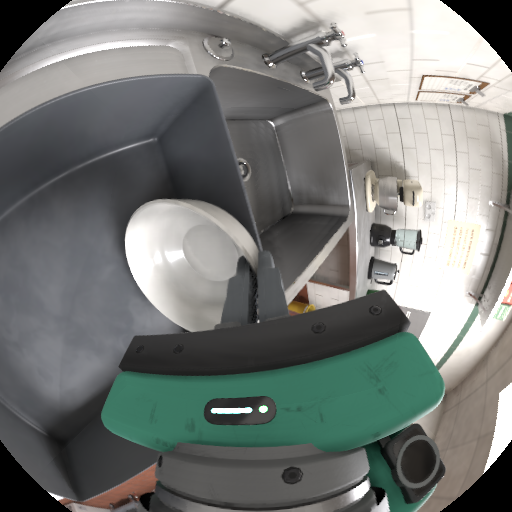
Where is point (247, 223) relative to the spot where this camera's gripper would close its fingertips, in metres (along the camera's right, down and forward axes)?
(-0.008, -0.036, 0.019)

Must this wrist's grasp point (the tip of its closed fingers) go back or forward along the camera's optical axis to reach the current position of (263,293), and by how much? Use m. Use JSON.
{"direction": "back", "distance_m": 0.052}

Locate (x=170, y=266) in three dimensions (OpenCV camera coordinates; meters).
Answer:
(-0.101, 0.012, 0.209)

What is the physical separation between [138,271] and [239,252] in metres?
0.114

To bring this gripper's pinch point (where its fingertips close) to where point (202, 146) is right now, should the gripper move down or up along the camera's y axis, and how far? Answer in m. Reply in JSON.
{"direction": "up", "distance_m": 0.107}

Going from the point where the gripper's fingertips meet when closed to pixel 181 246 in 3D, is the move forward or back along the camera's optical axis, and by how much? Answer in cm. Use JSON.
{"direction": "forward", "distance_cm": 5.0}

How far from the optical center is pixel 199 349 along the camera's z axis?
5.9cm

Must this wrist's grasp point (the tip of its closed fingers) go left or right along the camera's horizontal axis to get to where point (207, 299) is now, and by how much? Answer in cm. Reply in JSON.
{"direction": "left", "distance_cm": 5.8}

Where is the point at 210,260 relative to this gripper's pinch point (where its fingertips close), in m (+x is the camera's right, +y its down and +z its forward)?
(-0.050, -0.001, 0.048)

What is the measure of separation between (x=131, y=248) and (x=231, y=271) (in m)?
0.108

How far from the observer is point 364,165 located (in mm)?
897

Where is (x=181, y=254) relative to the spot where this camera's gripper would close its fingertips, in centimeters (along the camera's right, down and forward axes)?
(-8.6, -0.8, 5.5)

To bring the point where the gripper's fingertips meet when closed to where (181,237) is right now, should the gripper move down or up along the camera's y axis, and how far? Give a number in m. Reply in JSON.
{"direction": "up", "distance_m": 0.026}

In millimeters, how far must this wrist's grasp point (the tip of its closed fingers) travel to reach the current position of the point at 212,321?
95

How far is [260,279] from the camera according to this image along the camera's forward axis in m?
0.113

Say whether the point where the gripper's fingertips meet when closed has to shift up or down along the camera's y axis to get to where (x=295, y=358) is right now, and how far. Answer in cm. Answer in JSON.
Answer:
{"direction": "down", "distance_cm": 2.3}

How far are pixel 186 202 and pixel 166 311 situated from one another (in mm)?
140

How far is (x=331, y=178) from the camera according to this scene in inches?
27.59

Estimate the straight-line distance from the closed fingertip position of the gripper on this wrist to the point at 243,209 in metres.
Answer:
0.051

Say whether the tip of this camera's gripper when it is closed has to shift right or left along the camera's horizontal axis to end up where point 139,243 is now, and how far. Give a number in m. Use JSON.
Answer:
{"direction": "left", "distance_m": 0.119}
